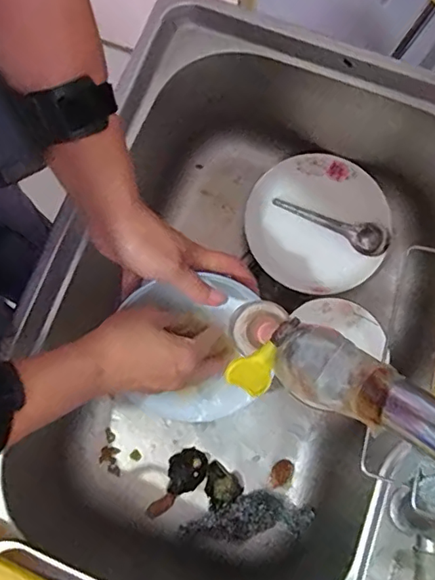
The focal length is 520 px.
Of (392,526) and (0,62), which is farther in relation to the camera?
(392,526)

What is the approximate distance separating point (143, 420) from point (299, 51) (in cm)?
44.3

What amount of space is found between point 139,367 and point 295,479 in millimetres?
299

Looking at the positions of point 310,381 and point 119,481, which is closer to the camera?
point 310,381

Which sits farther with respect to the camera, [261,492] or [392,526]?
[261,492]

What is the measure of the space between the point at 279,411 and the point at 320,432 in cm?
5.5

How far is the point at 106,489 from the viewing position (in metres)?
0.588

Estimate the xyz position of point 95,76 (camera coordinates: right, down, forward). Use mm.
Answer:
(-82, -145, 363)

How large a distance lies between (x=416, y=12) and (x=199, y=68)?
512 mm

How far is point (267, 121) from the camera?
2.190 ft

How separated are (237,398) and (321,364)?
304mm

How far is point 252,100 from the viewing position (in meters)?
0.664

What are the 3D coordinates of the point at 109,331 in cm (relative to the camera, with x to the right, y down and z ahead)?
(-8.0, 3.1, 39.9)

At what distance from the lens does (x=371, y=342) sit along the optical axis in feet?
1.940

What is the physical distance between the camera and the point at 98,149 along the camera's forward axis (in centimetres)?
39.1

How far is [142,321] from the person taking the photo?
16.53 inches

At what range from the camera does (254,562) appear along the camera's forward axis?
22.06 inches

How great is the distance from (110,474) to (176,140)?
41.8 centimetres

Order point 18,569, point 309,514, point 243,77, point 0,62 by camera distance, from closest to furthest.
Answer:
point 0,62, point 18,569, point 309,514, point 243,77

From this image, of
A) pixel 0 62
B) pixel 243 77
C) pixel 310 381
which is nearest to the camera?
pixel 310 381

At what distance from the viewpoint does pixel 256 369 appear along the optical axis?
8.76 inches

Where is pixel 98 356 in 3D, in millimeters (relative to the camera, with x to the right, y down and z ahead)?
(-85, 48, 385)

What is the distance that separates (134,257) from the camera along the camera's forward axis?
0.407 m
